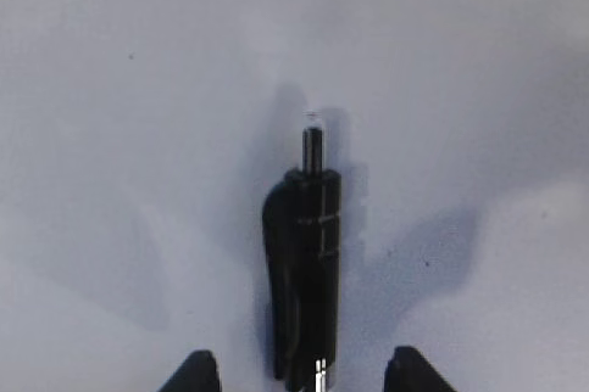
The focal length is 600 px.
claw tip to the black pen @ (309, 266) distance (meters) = 0.02
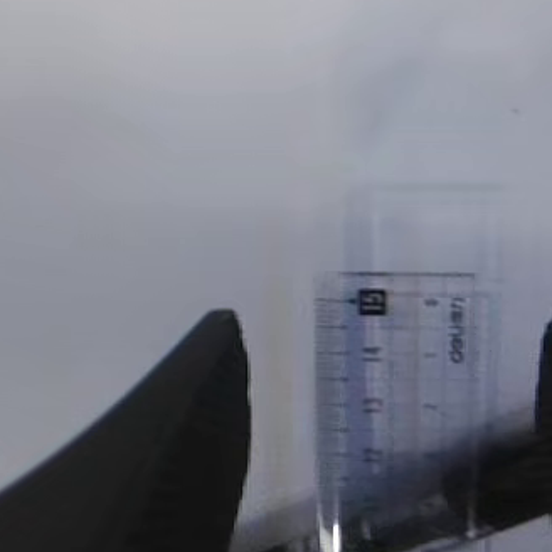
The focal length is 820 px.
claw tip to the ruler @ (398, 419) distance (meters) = 0.05
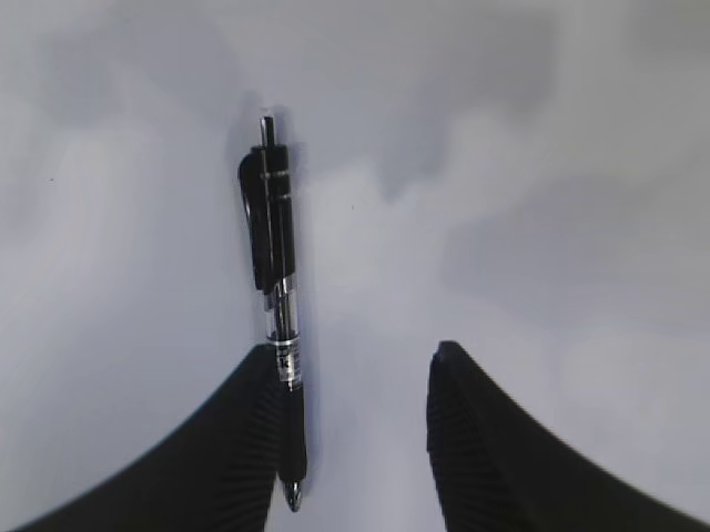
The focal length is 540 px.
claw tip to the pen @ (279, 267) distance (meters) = 0.07
